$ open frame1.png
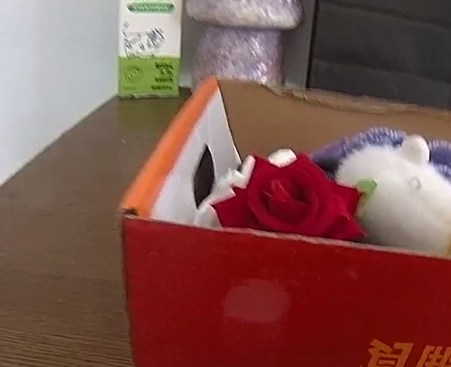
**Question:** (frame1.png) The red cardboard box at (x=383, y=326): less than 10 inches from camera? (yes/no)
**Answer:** Yes.

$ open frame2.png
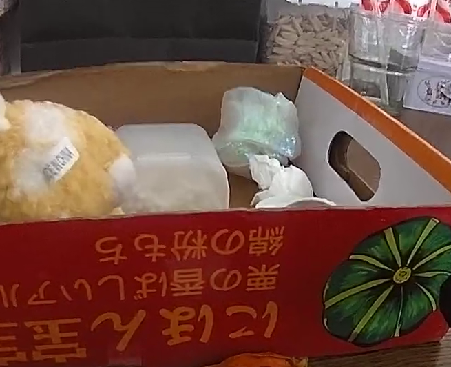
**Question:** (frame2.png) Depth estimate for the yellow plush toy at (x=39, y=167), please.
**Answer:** 5.8 inches.

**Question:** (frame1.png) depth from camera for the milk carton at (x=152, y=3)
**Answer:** 22.4 inches.

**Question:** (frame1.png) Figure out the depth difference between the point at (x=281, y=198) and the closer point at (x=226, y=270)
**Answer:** 1.4 inches.

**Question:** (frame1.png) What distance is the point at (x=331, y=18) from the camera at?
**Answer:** 21.0 inches.

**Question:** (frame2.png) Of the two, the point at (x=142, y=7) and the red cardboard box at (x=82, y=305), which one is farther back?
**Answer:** The point at (x=142, y=7).

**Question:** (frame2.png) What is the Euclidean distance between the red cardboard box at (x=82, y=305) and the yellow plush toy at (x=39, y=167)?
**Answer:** 1.9 inches.

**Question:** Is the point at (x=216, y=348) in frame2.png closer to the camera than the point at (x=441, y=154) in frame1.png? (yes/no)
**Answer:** Yes.

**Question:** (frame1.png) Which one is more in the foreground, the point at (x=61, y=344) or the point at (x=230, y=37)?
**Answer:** The point at (x=61, y=344).

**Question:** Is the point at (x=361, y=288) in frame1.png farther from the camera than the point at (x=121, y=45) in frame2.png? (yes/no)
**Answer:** No.

